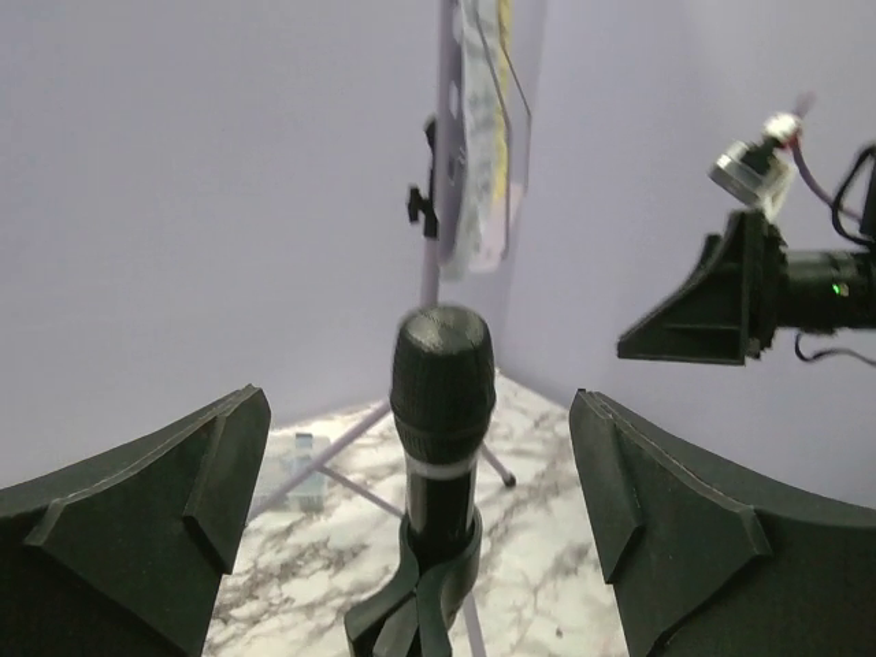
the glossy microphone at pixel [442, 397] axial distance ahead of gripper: 35 millimeters.
